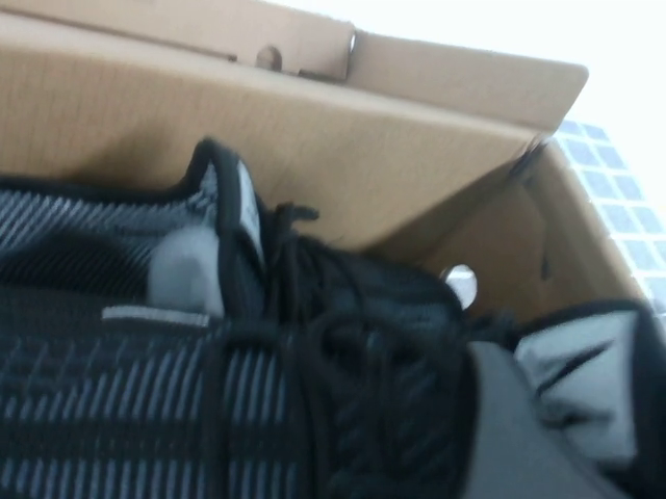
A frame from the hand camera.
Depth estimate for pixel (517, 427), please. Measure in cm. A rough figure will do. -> 8 centimeters.
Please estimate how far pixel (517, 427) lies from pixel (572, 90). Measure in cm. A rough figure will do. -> 23 centimeters.
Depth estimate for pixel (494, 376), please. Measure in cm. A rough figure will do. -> 9 centimeters.
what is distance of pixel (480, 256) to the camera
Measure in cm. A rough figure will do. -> 32 centimeters.
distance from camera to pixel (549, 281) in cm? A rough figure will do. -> 28 centimeters.
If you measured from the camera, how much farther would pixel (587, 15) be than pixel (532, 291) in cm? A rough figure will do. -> 28 centimeters.
